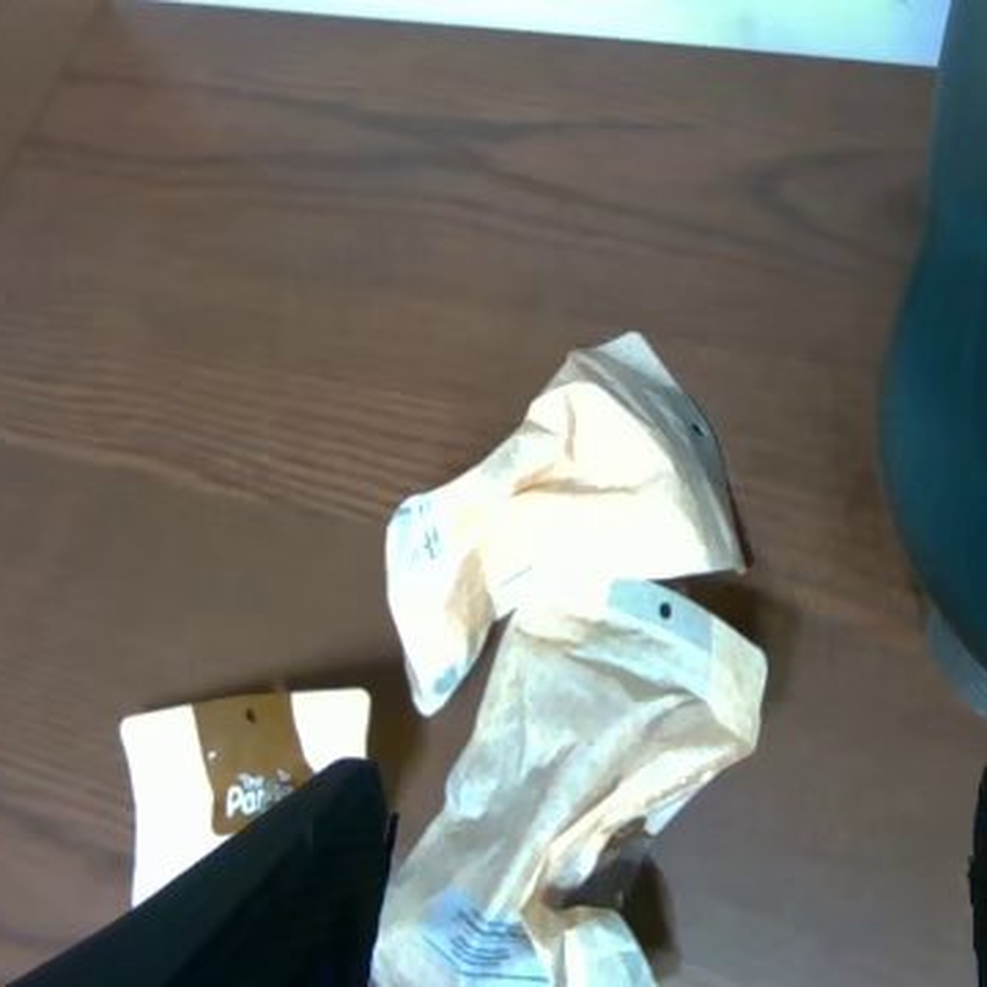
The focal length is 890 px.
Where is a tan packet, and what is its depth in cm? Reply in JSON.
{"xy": [593, 503], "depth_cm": 41.7}
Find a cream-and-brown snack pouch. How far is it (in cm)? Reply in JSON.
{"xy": [226, 752], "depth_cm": 43.9}
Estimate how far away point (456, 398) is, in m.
0.505
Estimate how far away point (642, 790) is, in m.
0.372
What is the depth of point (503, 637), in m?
0.451
